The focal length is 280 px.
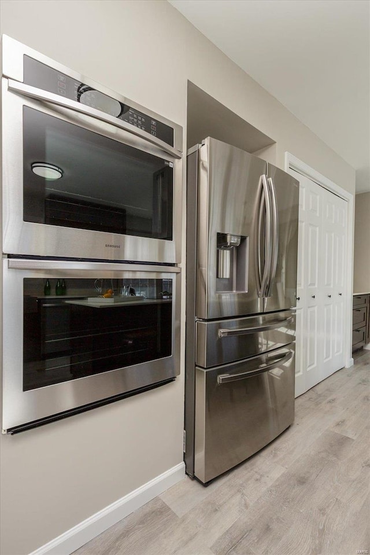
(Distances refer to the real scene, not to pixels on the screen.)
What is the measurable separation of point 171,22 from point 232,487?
257 cm

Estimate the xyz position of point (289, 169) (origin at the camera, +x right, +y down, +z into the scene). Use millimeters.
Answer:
(932, -960, 2529)

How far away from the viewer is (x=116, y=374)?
1.27m

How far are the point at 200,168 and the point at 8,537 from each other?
1775mm

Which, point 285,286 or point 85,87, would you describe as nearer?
point 85,87

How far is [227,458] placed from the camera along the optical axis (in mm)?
1638

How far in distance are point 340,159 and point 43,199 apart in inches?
141

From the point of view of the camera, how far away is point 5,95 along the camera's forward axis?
0.95 meters

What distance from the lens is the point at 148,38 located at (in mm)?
1420

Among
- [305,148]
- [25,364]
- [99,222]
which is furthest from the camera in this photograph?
[305,148]

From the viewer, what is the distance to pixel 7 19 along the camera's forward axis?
3.26ft

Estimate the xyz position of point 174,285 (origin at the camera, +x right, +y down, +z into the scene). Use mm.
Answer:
(-57, 43, 1503)

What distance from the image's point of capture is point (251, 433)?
177 cm

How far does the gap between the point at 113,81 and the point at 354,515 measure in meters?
2.38

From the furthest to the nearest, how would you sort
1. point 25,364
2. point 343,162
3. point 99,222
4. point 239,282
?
1. point 343,162
2. point 239,282
3. point 99,222
4. point 25,364

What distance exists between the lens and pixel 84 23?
3.89 feet

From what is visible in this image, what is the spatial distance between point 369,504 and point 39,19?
2661 mm

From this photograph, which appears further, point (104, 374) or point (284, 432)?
point (284, 432)

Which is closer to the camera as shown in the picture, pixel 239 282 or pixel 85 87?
pixel 85 87

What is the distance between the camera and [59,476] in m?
1.14

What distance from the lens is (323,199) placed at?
312cm

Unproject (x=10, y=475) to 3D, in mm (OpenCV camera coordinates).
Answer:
(-627, 709, 1016)

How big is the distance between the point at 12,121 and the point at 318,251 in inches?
116
